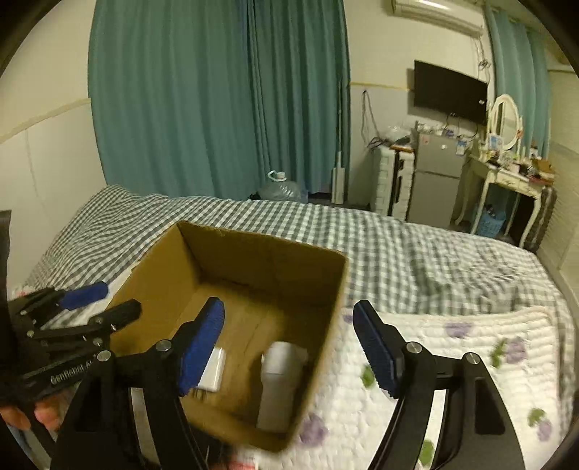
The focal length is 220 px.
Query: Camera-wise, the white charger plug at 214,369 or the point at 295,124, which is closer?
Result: The white charger plug at 214,369
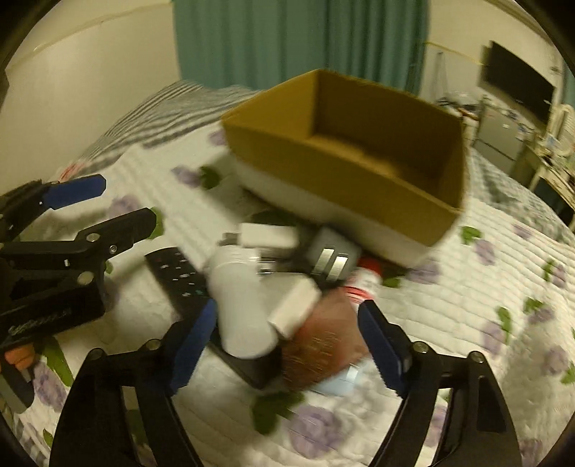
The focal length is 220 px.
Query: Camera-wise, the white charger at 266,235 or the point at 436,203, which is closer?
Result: The point at 436,203
